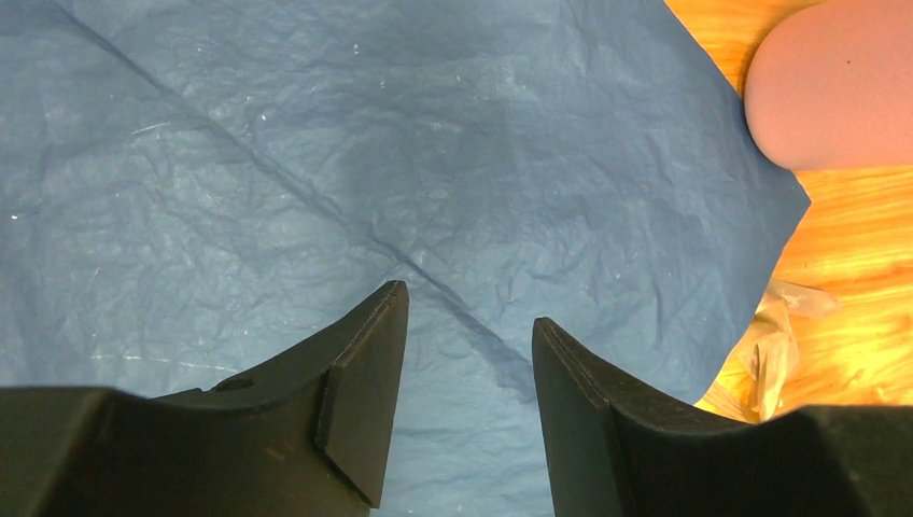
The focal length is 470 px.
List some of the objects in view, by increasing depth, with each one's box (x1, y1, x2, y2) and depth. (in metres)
blue plastic sheet: [0, 0, 807, 517], 0.270 m
pink rounded object: [744, 0, 913, 170], 0.298 m

